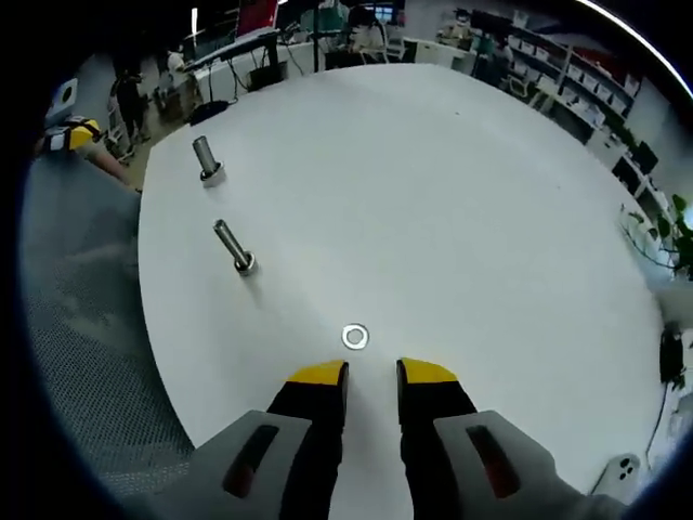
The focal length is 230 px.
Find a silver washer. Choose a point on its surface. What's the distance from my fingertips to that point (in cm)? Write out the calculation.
Where the fingertips would meet: at (380, 353), depth ≈ 12.8 cm
Silver washer: at (350, 327), depth ≈ 16.4 cm
Ahead = object depth - fingertip depth = 16.4 - 12.8 = 3.6 cm
Right of the fingertips ≈ -2.0 cm
Down from the fingertips ≈ -0.6 cm
Straight-line distance = √(ahead² + right² + down²) = √(3.6² + (-2.0)² + (-0.6)²) = 4.2 cm
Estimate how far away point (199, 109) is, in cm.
37.7
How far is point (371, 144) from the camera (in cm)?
29.1
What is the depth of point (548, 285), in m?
0.184
